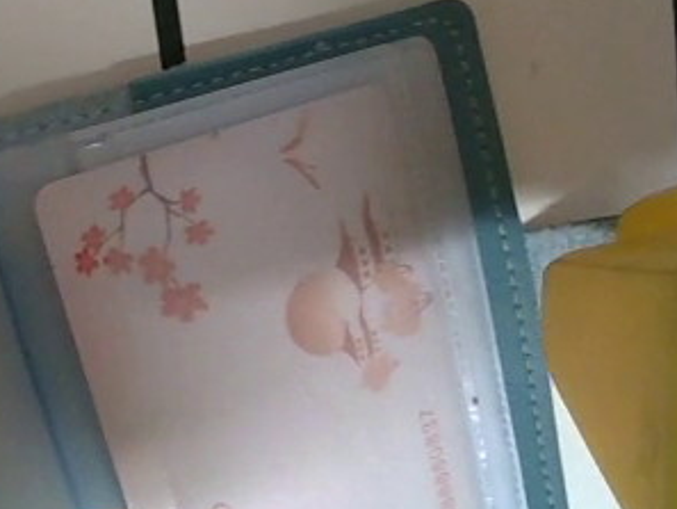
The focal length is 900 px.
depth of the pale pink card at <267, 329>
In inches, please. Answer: 5.1 inches
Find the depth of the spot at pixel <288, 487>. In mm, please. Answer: 134 millimeters
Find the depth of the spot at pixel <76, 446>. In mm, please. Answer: 123 millimeters
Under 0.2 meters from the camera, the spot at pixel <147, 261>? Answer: yes
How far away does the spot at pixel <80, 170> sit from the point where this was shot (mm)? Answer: 120 millimeters
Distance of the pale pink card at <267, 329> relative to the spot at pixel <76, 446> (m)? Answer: 0.032 meters
